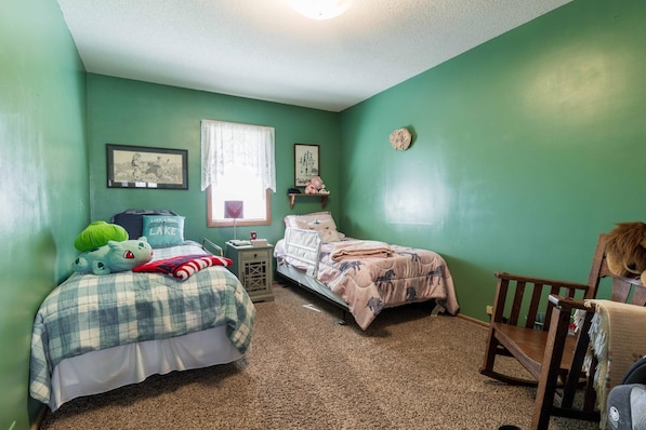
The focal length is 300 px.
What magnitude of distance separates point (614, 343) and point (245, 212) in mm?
3625

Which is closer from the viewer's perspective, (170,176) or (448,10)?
(448,10)

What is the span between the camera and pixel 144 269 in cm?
185

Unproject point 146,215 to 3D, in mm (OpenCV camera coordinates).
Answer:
(-1864, 6, 3242)

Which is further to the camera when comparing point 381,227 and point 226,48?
point 381,227

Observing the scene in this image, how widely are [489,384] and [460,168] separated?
5.94 ft

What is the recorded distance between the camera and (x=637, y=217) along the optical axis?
179 centimetres

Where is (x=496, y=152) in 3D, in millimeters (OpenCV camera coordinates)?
(1470, -528, 2554)

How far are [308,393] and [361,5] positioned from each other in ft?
8.27

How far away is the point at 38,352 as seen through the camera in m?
1.44

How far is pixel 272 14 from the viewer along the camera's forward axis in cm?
220

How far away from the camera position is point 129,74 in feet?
10.6

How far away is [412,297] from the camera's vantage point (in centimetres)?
274

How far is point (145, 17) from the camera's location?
226cm

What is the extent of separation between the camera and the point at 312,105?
169 inches

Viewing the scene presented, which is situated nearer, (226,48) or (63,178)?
(63,178)

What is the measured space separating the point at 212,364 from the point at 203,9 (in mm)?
2415

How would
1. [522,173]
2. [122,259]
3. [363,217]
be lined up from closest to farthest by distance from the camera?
1. [122,259]
2. [522,173]
3. [363,217]

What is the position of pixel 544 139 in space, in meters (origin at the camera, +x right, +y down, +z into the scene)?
(1.65, -0.56, 2.23)

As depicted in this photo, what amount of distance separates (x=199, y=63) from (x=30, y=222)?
2.15 m

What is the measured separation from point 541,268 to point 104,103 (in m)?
4.39

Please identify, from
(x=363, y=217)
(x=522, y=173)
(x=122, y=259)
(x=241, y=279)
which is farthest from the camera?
(x=363, y=217)

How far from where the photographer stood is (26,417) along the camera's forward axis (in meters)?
1.37
